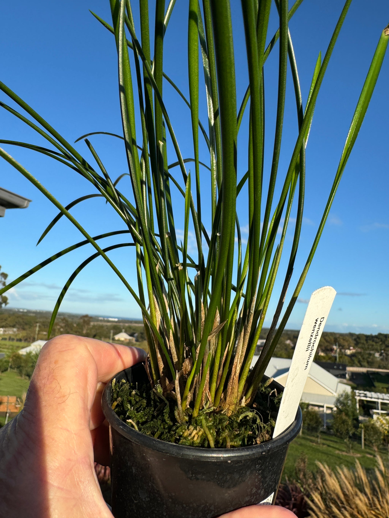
Q1. how long the pot rim @ x=196, y=450 is?
A1. 86 mm

Q2. In this picture, how far from the camera is the white plastic tag @ x=304, y=355?
A2. 191 mm

Q3. The pot rim @ x=196, y=450 is how far from the camera?
A3. 187 mm

Q4. Say how far the white plastic tag @ x=304, y=355 is from the pot rim @ x=196, y=450.
A4. 69 mm

